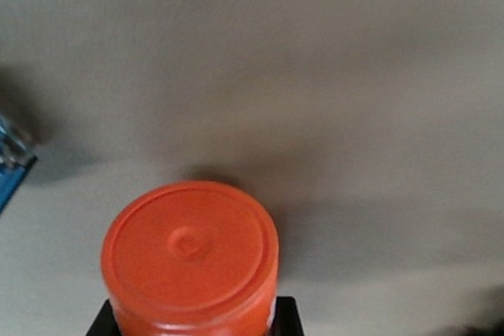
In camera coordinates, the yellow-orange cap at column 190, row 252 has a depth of 12.1cm.
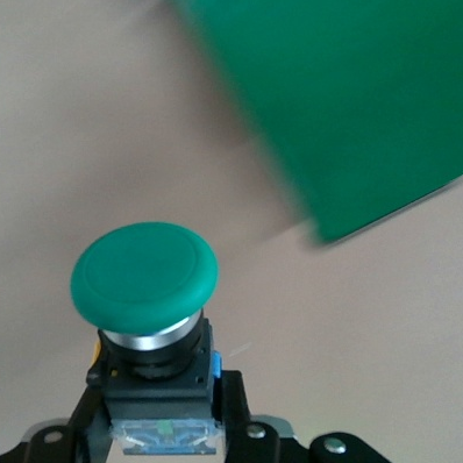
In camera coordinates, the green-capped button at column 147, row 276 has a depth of 11.1cm.
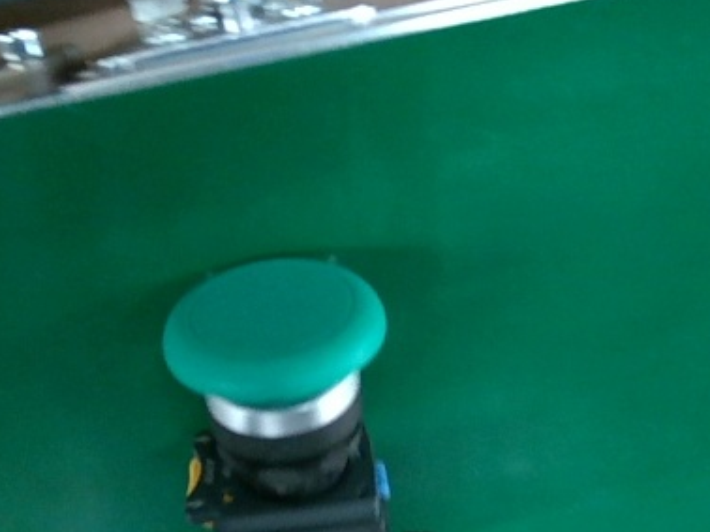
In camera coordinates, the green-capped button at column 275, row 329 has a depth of 12.6cm.
